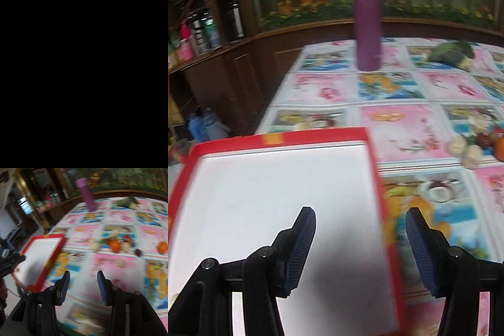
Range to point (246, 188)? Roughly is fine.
~0.24 m.
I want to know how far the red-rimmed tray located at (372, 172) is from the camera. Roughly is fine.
~0.22 m.
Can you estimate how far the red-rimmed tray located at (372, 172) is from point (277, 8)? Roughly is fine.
~1.40 m.
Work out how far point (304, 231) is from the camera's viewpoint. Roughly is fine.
~0.10 m.
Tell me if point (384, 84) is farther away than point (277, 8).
No.
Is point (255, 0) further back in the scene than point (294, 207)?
Yes.
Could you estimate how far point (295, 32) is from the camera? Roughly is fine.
~1.09 m.
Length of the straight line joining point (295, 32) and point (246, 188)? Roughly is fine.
~1.23 m.
